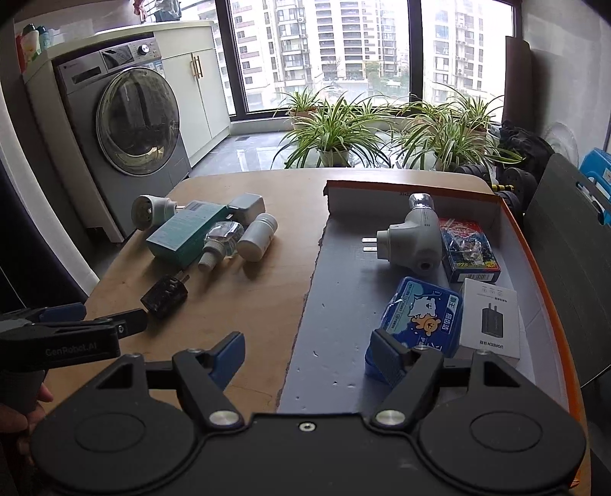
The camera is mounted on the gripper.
- Jaw opening for the white bottle at (253, 245), in metres? A rough figure will do.
= 0.03
- Which is at a greater distance from the camera, the white bottle at (253, 245) or the blue case at (423, 312)?
= white bottle
